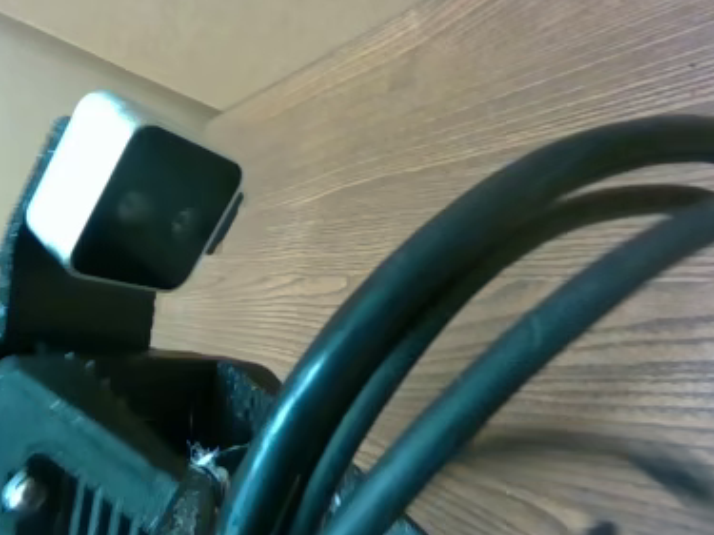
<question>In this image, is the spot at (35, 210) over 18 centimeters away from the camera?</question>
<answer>No.</answer>
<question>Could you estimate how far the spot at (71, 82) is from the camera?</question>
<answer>83.1 centimeters.</answer>
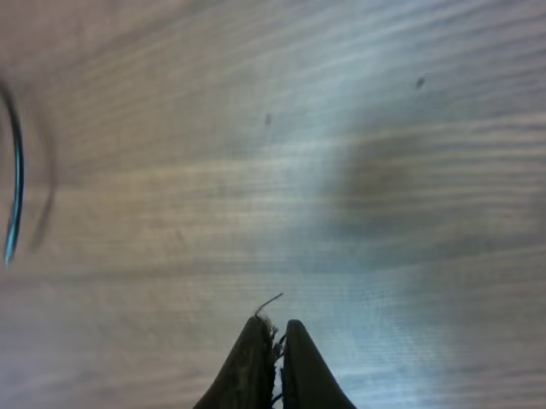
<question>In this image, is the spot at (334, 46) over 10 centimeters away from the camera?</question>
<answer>Yes.</answer>
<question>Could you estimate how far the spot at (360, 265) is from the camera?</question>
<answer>24.4 centimeters.</answer>
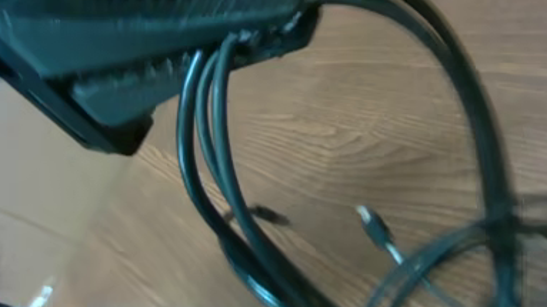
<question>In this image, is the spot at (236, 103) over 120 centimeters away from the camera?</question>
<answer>No.</answer>
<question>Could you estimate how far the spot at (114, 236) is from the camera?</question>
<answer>77.5 centimeters.</answer>
